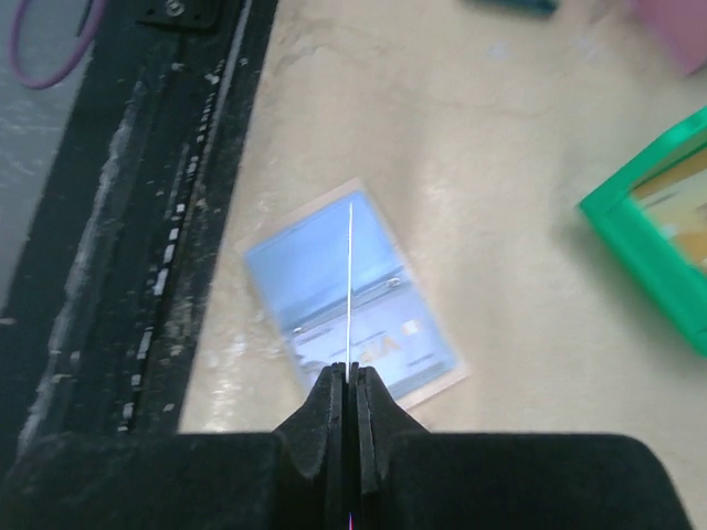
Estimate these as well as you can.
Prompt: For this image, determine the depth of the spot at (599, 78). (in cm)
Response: 36.1cm

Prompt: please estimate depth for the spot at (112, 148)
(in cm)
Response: 36.9cm

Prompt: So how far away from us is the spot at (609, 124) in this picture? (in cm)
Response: 35.2cm

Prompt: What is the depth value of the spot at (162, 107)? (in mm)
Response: 379mm

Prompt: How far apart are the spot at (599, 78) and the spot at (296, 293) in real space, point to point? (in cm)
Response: 27.9cm

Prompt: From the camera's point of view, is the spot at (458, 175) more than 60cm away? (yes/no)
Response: no

